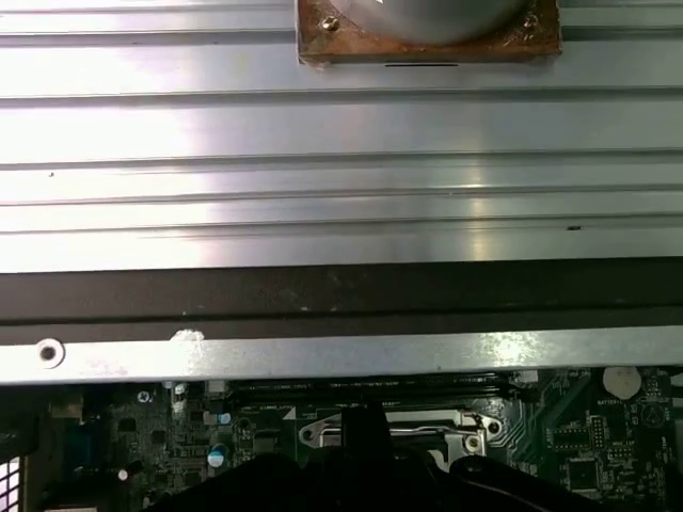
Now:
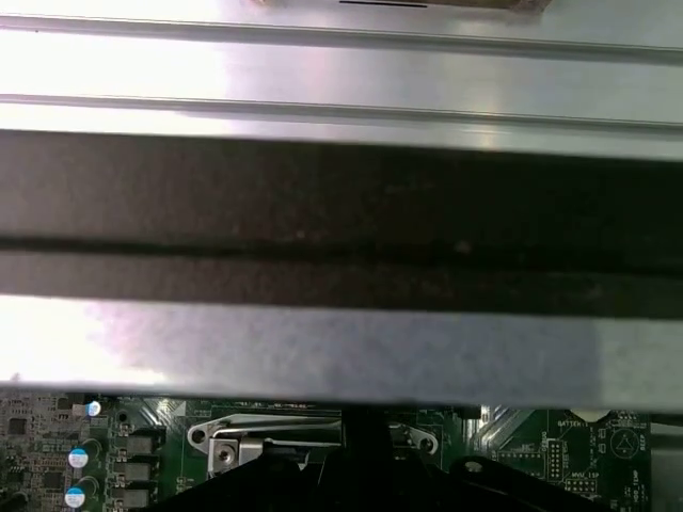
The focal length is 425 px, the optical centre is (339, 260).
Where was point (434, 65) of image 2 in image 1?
[468, 113]
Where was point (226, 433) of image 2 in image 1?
[333, 431]
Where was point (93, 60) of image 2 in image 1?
[184, 127]
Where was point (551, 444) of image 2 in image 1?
[593, 420]
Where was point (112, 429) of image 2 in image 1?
[236, 434]
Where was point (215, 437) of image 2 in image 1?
[323, 434]
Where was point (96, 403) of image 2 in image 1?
[227, 414]
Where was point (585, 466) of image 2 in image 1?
[623, 436]
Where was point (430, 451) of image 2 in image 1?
[495, 433]
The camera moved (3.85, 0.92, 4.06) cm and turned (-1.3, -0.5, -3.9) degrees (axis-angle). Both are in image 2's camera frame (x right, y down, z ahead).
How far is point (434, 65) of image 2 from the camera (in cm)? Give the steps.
Match in image 1: (468, 113)
Lens distortion: small
With the camera's turn undone = (468, 113) rotated by (1.3, 0.5, 3.9) degrees = (483, 111)
Disparity in x = 483 - 434 = 49 px
Pixels from centre = 483 - 339 = 144 px
Depth = (focal length × move right - pixels from centre × move ahead) / disparity = (425 × 3.85 - 144 × 4.06) / 49 = (1636.25 - 584.64) / 49 = 1051.61 / 49 = 21.5 cm
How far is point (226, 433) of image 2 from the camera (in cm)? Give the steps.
Match in image 1: (333, 431)
Lens distortion: small
With the camera's turn undone = (333, 431) rotated by (1.3, 0.5, 3.9) degrees = (326, 419)
Disparity in x = 326 - 226 = 100 px
Pixels from centre = 326 - 339 = -13 px
Depth = (focal length × move right - pixels from centre × move ahead) / disparity = (425 × 3.85 - (-13) × 4.06) / 100 = (1636.25 - (-52.78)) / 100 = 1689.03 / 100 = 16.9 cm
